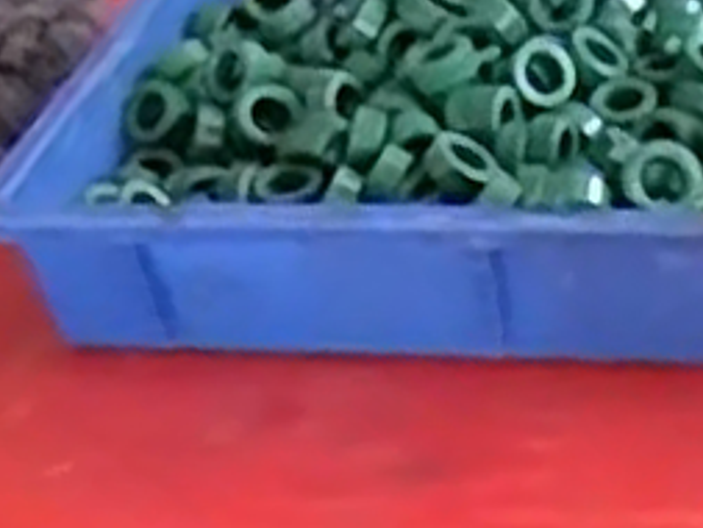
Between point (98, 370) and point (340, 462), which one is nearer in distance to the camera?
point (340, 462)

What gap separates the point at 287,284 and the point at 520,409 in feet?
0.354

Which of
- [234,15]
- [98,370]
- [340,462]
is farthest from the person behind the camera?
[234,15]

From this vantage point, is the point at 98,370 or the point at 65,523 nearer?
the point at 65,523

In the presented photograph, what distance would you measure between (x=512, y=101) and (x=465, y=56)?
34mm

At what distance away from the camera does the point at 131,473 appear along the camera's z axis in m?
0.715

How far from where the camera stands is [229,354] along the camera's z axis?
76.9 centimetres

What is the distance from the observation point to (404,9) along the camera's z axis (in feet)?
2.807

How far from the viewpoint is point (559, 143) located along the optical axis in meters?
0.774

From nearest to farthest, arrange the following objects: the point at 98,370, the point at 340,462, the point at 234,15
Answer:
the point at 340,462
the point at 98,370
the point at 234,15

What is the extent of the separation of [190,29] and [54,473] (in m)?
0.270

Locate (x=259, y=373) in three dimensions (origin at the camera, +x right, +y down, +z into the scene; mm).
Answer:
(-37, 45, 756)

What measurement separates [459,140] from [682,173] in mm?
107

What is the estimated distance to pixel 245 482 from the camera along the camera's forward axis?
2.290 feet

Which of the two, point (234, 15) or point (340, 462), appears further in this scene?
point (234, 15)

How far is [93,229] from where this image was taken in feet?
2.475

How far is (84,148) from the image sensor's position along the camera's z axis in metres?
0.821

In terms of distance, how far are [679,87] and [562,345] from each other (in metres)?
0.139

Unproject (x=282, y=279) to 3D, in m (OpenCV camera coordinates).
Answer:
(-0.027, 0.006, 0.741)

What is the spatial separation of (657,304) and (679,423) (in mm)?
48

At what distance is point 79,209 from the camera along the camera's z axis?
768 millimetres

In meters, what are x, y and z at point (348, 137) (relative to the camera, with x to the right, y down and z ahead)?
(-0.001, -0.054, 0.787)

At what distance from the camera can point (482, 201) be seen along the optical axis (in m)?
0.720
